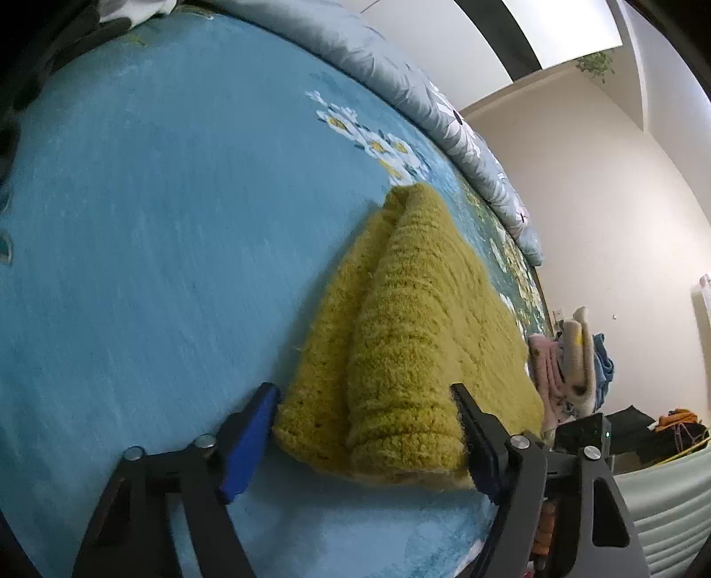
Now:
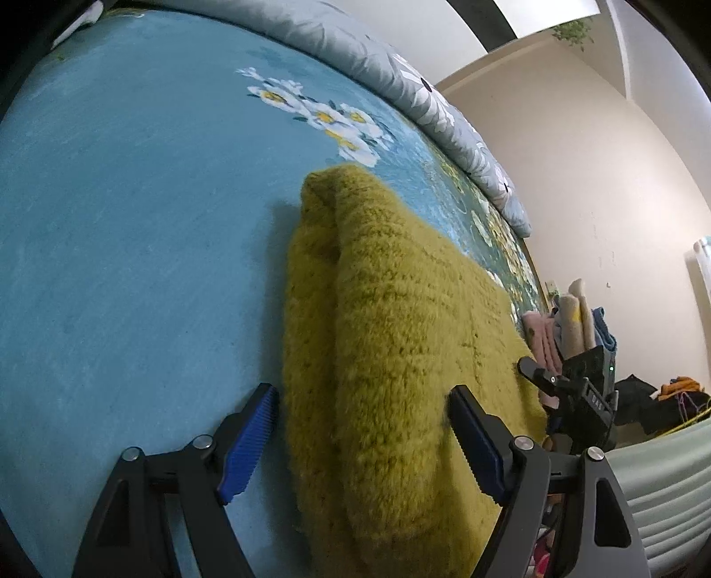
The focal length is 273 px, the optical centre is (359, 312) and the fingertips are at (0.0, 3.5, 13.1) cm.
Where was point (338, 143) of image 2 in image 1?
[388, 172]
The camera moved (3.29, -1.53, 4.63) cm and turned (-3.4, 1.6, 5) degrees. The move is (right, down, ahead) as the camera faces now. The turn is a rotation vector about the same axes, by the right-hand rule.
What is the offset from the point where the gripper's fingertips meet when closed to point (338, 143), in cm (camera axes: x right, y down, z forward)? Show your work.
Same point in image 1: (388, 172)
Lens distortion: too large to triangulate
Depth ≈ 24.1 cm
Right of the camera ≈ -2.1 cm
Down from the camera ≈ -17.3 cm
From the fingertips = (right, down, depth) - fingertips = (-2.1, -17.3, 24.1) - (0.0, 3.5, 13.1) = (-2.1, -20.8, 11.0) cm
Is that point where the fingertips would close? no
